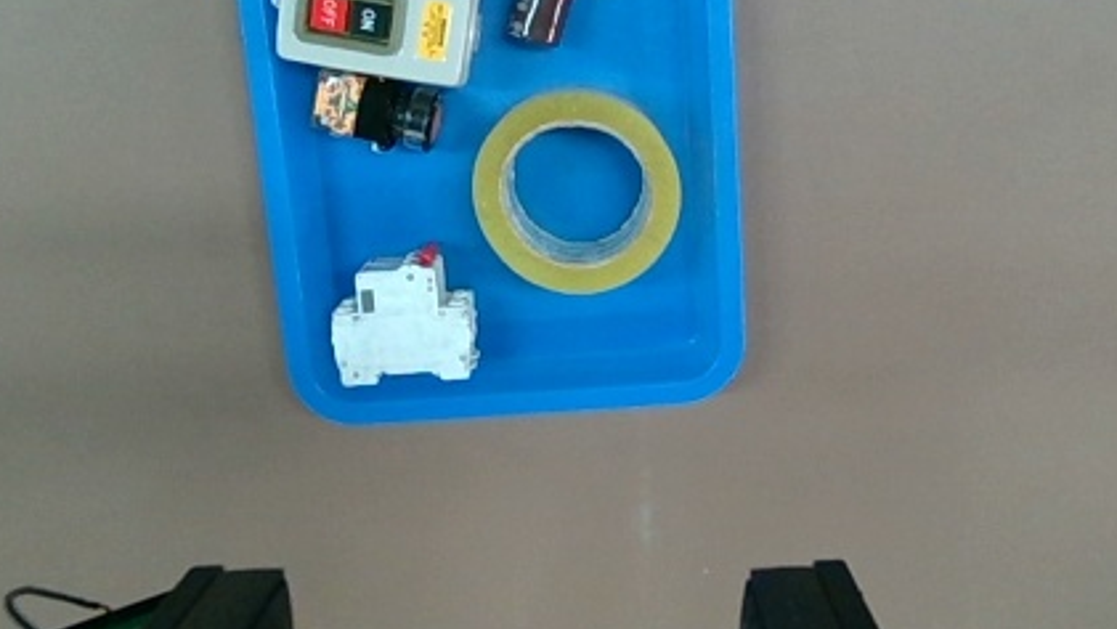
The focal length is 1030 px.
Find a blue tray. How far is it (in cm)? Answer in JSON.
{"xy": [497, 391], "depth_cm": 60.0}
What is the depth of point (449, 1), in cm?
52.7
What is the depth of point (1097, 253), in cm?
61.2
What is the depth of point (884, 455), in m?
0.641
